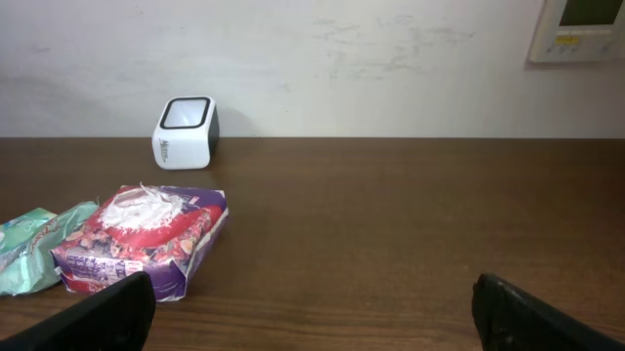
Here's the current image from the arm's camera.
The lateral shift required before the jaws line up with the pale green packet at (29,274) is 253 millimeters to the left.
Measured along the approach axis, the fingertips are short of the pale green packet at (29,274) by 146 millimeters.
